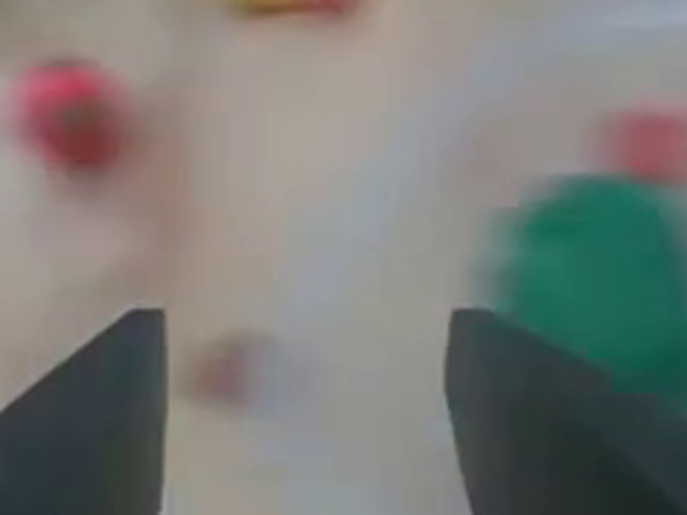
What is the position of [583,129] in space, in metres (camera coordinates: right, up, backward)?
(0.074, 0.040, -0.304)

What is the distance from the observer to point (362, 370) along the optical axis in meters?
0.282

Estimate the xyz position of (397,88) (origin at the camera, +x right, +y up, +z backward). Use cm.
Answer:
(2.0, 6.4, -36.1)

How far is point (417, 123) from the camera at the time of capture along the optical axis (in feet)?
1.123

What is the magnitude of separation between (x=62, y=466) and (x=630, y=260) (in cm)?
16.2

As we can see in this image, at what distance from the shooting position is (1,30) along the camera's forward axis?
59.7cm

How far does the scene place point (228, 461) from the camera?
28.1 centimetres

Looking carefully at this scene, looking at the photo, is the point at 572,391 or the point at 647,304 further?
the point at 647,304

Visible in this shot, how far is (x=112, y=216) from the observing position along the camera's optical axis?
15.43 inches

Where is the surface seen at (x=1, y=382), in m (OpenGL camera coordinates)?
(-0.130, -0.048, -0.353)

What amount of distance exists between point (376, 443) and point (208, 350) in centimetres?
7.7

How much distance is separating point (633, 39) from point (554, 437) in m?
0.264

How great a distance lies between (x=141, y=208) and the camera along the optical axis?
1.272 feet

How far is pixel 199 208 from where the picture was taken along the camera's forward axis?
36.9 cm

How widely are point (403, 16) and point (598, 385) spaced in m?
0.322

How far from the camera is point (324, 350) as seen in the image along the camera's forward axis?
11.54 inches

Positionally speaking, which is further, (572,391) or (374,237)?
(374,237)

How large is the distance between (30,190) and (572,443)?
399 mm

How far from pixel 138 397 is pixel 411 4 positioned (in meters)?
0.335

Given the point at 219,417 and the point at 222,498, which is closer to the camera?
the point at 222,498

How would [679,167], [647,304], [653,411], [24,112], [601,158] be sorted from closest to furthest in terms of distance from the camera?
[653,411], [647,304], [679,167], [601,158], [24,112]

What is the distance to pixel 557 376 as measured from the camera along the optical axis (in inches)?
3.58

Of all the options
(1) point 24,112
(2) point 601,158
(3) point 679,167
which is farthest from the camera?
(1) point 24,112
